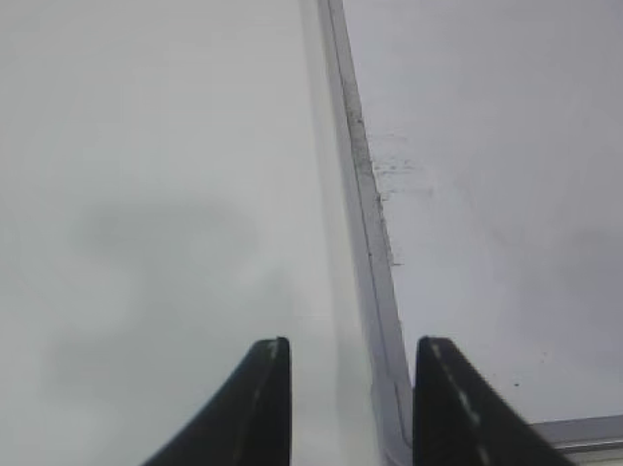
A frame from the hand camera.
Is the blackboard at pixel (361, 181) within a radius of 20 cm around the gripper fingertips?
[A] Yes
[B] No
B
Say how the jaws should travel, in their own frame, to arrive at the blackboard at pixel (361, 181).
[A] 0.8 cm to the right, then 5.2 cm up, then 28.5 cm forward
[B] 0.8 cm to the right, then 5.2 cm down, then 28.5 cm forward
B
